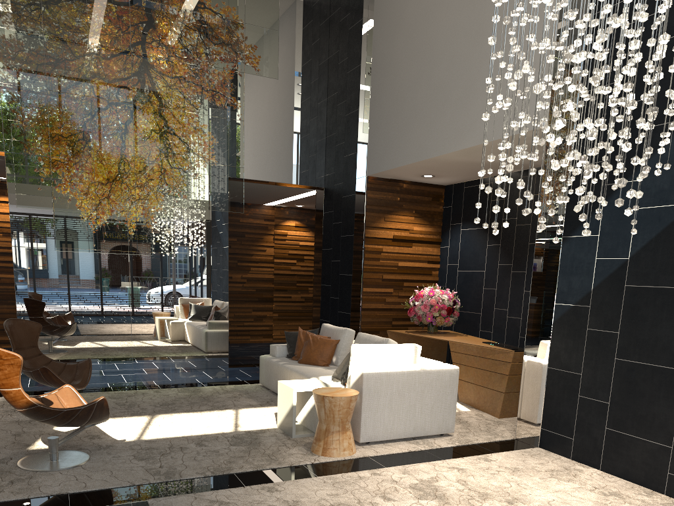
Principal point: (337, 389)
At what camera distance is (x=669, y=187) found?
3953mm

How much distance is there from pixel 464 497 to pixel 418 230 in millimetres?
5277

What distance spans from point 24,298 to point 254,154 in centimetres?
376

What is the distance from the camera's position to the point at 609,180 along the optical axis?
4.37 metres

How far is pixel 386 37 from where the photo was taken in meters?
7.08

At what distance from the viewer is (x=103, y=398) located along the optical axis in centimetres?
416

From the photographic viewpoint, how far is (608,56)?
4.32 metres

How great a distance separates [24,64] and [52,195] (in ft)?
4.42

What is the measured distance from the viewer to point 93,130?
6556 mm

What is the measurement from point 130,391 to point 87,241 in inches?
72.6

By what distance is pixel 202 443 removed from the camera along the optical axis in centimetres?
489

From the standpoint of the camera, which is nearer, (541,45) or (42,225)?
(541,45)

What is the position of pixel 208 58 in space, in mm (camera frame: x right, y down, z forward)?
(-1575, -4050, 6948)

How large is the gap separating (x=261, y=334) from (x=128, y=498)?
848cm

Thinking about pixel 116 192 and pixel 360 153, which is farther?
pixel 360 153

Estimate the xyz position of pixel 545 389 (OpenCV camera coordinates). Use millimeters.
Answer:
(1863, -4, 5059)

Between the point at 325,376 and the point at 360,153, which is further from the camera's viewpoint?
the point at 360,153

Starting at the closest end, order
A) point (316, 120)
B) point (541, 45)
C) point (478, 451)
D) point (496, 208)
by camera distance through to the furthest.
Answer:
point (541, 45) → point (496, 208) → point (478, 451) → point (316, 120)

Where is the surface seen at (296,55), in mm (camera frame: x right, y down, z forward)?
(-592, -4878, 8303)

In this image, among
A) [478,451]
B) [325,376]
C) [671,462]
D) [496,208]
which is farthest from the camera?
[325,376]

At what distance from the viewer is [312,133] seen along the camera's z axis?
8633 mm

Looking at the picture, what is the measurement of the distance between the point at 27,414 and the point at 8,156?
150 inches

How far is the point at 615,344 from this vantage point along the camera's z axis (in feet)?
14.5
